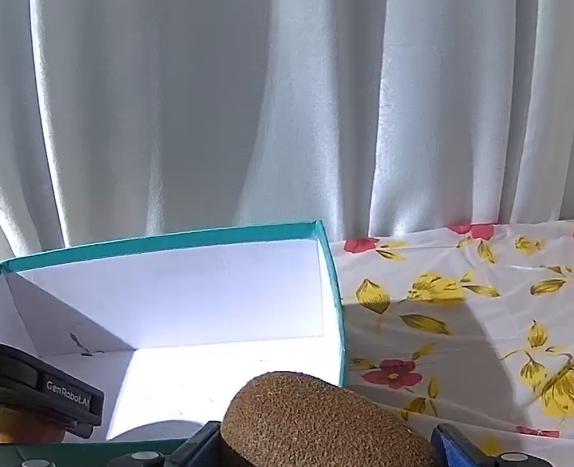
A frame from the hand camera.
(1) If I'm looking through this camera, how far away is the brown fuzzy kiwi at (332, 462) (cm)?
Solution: 10.7 cm
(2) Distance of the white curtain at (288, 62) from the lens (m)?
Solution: 0.473 m
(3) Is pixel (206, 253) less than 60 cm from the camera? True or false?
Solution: true
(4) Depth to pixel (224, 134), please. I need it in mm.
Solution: 504 mm
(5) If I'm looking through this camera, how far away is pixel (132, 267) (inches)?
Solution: 15.4 in
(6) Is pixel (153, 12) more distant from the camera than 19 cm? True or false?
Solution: true
